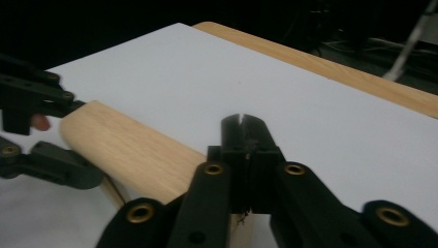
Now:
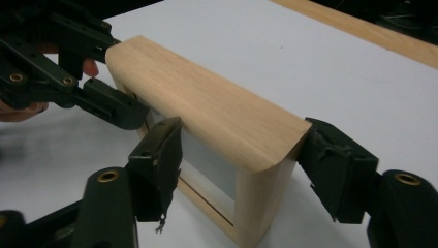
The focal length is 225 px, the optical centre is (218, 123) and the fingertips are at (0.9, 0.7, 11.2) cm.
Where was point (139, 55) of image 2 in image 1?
[95, 124]
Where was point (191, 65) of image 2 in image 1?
[147, 130]
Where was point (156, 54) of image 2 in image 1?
[111, 121]
